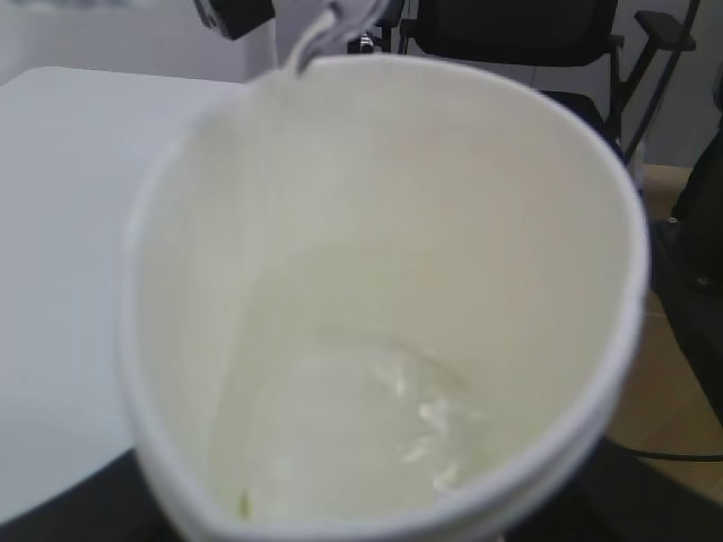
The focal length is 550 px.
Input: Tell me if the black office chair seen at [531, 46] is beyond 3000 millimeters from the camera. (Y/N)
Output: N
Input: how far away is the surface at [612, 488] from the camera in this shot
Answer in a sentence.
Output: The estimated depth of the surface at [612, 488] from the camera is 71 millimeters.
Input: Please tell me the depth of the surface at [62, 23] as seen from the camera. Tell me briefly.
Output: The surface at [62, 23] sits 763 millimeters from the camera.
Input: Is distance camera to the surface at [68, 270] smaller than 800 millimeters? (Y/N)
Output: Y
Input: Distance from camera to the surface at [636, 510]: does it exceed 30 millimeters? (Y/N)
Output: Y
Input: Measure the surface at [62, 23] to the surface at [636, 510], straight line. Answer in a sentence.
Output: A straight line from the surface at [62, 23] to the surface at [636, 510] would be 892 millimeters long.
